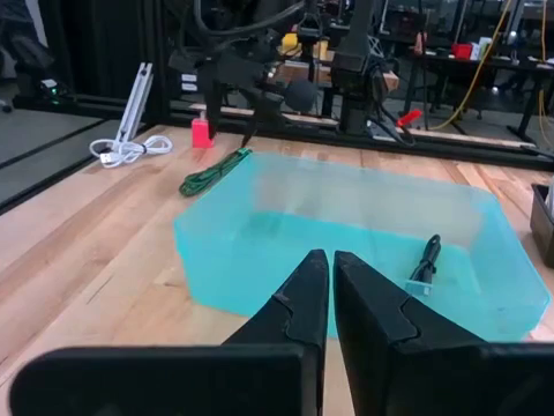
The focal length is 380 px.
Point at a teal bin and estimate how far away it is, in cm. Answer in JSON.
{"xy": [292, 206], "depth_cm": 44.0}
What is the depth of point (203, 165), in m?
0.537
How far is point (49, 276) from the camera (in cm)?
30.1
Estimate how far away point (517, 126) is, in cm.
381.4
